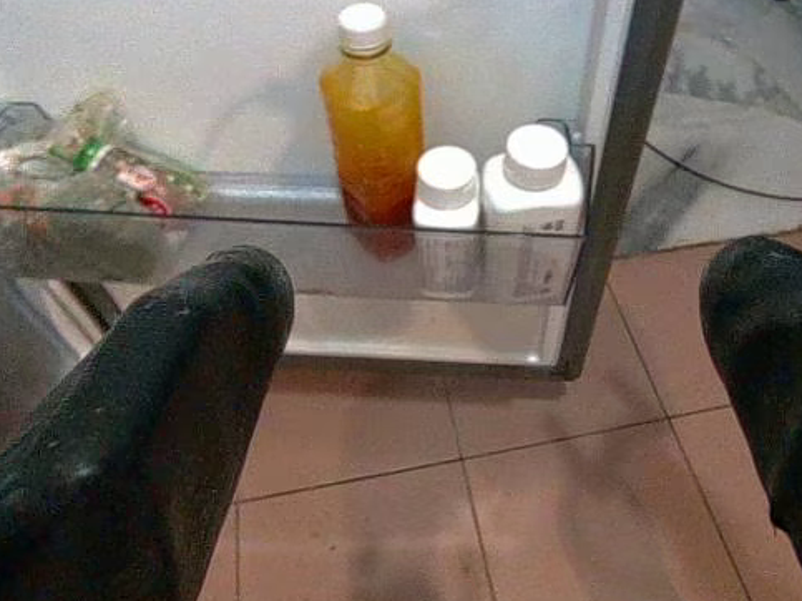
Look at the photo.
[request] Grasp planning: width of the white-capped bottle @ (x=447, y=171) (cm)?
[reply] Just about 4.7 cm.
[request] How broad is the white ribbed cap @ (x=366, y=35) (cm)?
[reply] Something like 3.1 cm.
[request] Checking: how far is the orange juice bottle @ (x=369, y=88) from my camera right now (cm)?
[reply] The orange juice bottle @ (x=369, y=88) sits about 42.9 cm away.
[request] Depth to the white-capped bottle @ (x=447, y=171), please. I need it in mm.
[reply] About 447 mm.
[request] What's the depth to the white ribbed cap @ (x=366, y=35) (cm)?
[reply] Close to 41.0 cm.
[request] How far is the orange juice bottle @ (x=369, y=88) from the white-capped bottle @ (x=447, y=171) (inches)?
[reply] Around 2.9 in, point to point.
